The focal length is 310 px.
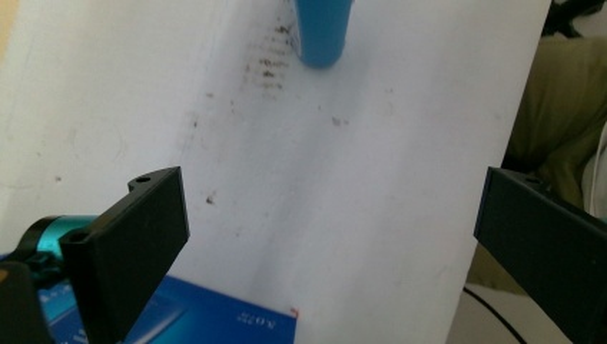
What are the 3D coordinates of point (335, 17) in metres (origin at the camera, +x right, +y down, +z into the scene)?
(0.021, -0.104, 0.209)

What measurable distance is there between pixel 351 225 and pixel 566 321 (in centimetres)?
23.0

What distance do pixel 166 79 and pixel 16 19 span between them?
16.6cm

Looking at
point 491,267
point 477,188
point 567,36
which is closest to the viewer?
point 477,188

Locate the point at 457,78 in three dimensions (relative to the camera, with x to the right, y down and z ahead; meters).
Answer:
(0.148, -0.090, 0.298)

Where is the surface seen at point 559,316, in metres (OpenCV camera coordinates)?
(0.059, 0.033, 0.071)

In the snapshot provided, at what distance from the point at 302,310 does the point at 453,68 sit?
0.901 feet

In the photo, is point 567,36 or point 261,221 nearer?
point 261,221

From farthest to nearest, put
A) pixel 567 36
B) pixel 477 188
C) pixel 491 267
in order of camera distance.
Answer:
1. pixel 567 36
2. pixel 491 267
3. pixel 477 188

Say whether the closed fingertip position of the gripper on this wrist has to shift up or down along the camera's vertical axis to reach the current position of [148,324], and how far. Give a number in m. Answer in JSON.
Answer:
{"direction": "down", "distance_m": 0.105}

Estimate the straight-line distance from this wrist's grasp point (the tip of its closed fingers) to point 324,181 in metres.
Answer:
0.187

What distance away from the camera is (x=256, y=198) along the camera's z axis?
0.989 ft

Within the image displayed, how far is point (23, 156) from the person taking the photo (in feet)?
1.015

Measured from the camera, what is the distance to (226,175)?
0.993ft

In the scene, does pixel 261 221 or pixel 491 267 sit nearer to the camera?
pixel 261 221

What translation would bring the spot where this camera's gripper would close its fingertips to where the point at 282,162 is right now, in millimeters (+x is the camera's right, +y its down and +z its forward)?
(-30, -16, 188)

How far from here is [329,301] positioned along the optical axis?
0.979ft

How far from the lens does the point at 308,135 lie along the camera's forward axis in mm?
301

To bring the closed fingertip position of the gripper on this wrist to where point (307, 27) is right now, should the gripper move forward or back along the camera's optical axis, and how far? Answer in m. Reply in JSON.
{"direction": "forward", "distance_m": 0.109}

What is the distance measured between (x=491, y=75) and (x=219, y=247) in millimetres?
310

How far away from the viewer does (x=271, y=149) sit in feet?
0.990

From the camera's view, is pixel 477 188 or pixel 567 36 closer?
pixel 477 188

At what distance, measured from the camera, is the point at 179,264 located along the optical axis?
0.302 meters

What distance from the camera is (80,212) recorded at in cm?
30.7

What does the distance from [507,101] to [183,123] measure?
12.35 inches

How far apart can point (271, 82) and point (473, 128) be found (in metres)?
0.199

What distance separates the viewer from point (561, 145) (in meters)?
0.428
